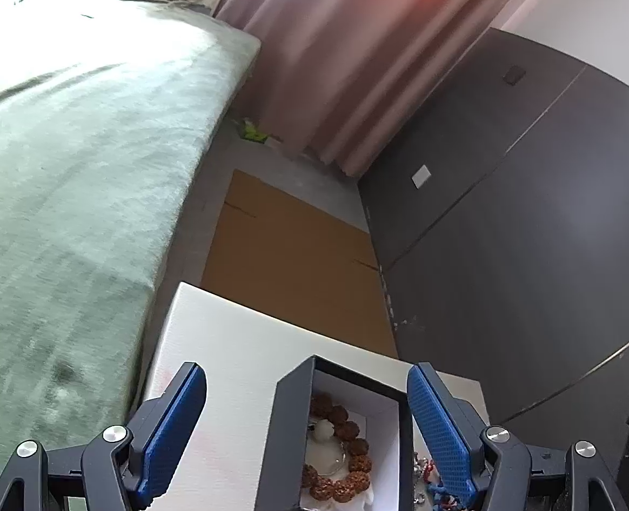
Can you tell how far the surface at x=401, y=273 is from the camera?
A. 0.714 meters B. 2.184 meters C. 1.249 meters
C.
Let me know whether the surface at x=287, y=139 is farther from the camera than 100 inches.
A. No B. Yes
A.
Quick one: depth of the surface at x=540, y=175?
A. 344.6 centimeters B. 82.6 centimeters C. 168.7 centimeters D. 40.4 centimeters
B.
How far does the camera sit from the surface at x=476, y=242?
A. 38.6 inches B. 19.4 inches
A.
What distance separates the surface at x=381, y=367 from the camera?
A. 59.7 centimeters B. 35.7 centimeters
B.
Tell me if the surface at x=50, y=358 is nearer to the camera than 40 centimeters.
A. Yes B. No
A.
